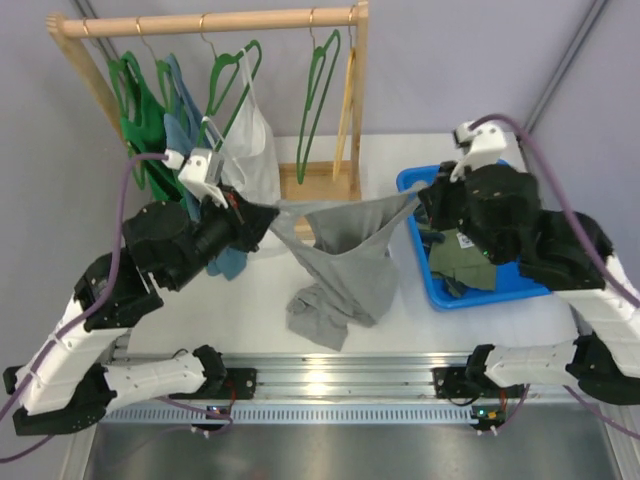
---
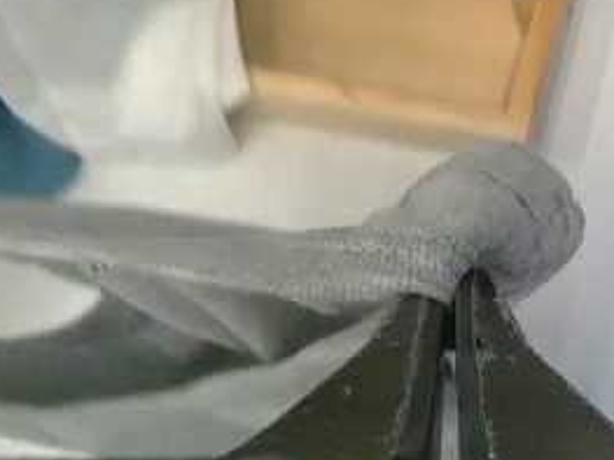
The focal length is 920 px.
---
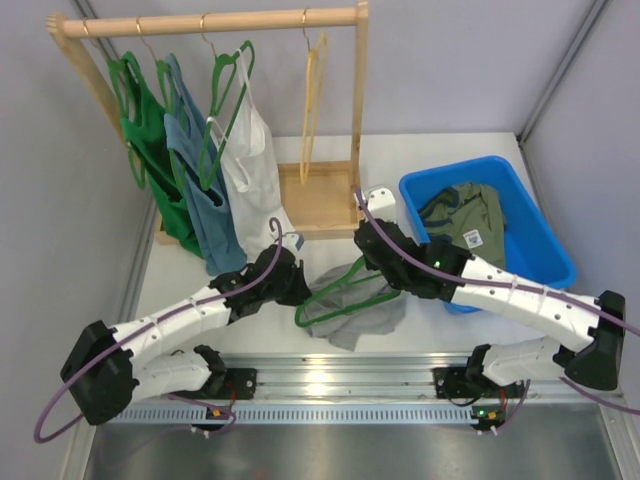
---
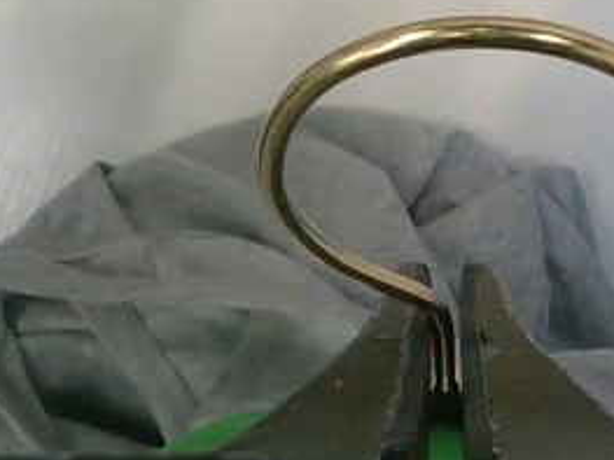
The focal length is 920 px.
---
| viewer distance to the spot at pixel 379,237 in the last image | 31.4 centimeters |
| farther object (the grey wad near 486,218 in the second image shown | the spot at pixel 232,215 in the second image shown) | The spot at pixel 232,215 in the second image shown |
